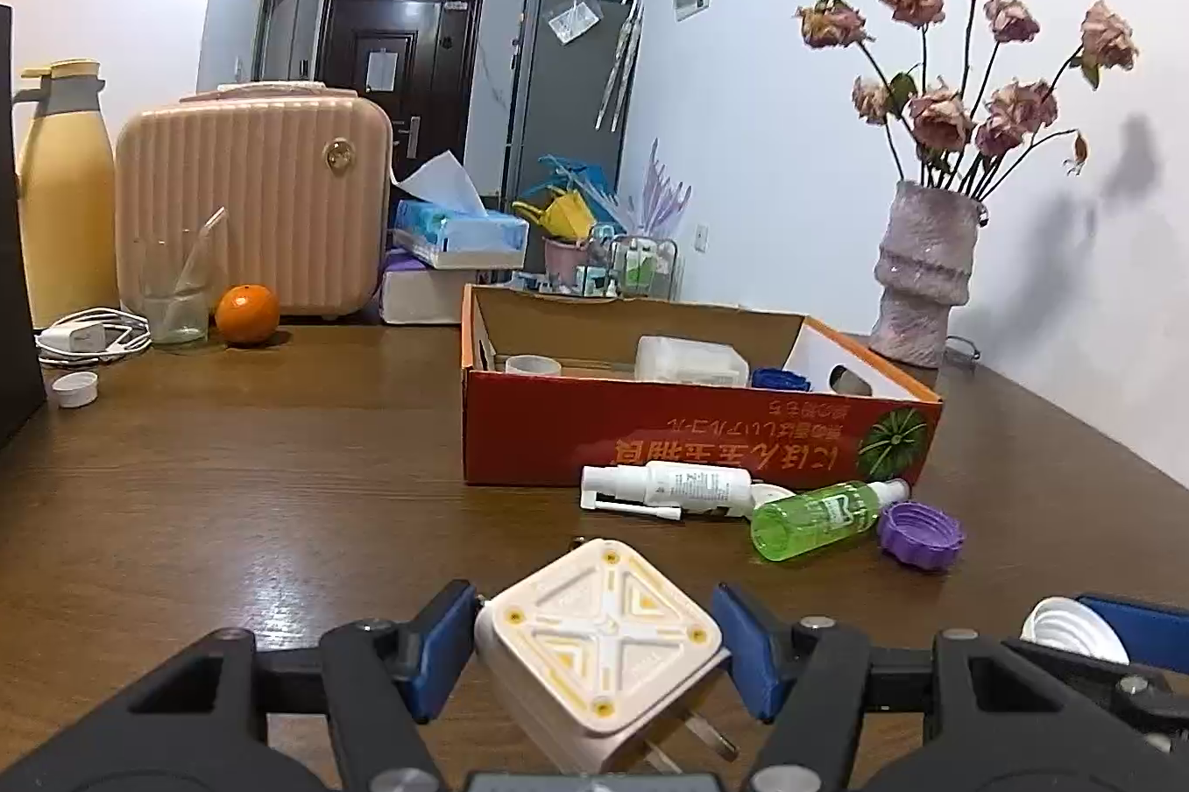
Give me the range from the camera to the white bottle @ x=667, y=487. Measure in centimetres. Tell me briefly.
The white bottle @ x=667, y=487 appears at a camera distance of 36.3 centimetres.
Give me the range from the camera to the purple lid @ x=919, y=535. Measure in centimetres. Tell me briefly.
The purple lid @ x=919, y=535 appears at a camera distance of 34.8 centimetres.
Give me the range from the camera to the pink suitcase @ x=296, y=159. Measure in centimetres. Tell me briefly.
The pink suitcase @ x=296, y=159 appears at a camera distance of 55.4 centimetres.
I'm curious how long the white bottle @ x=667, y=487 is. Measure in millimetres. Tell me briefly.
From one end to the other, the white bottle @ x=667, y=487 is roughly 97 millimetres.
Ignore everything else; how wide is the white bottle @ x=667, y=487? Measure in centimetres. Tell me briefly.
Side to side, the width of the white bottle @ x=667, y=487 is about 3.1 centimetres.
